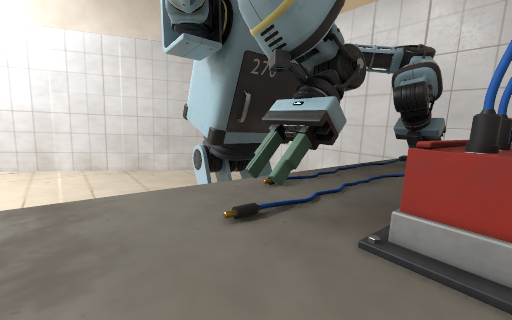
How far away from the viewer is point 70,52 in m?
3.861

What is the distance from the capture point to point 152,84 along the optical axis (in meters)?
4.248

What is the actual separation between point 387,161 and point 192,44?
2.598 ft

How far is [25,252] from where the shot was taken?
21.8cm

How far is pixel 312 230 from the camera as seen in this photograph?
0.290 meters

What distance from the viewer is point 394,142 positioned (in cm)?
249.0

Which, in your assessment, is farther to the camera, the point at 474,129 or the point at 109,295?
the point at 474,129

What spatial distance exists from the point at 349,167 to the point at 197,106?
0.513m

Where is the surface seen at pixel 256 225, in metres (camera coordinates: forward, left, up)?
(0.297, -0.001, -0.079)

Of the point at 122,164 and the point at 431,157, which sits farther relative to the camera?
the point at 122,164

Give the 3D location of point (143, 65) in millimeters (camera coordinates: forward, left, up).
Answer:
(4165, 1905, 1600)

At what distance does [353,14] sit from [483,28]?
1223mm

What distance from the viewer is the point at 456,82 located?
2080 millimetres

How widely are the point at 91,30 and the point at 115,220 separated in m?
4.841

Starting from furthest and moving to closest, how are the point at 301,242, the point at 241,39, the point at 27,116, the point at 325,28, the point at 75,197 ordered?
the point at 27,116 > the point at 75,197 > the point at 241,39 > the point at 325,28 > the point at 301,242

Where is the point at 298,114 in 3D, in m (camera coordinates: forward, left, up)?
(0.339, -0.059, 0.063)

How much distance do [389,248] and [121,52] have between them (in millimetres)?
4843

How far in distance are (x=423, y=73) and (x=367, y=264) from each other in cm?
63.1

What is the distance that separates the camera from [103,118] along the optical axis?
162.36 inches

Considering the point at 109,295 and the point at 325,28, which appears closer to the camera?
the point at 109,295

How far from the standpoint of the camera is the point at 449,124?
2134mm

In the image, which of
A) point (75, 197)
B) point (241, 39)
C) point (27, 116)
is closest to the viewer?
point (241, 39)

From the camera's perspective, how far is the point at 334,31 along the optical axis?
356mm
